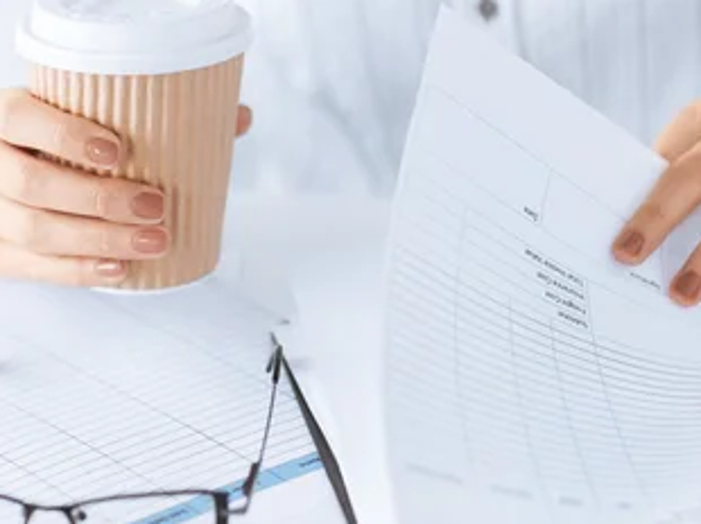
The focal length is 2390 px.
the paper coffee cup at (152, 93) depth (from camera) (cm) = 91.3
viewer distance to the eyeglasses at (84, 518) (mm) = 830
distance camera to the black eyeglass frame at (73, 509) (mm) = 832
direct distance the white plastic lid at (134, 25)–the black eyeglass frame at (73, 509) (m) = 0.187
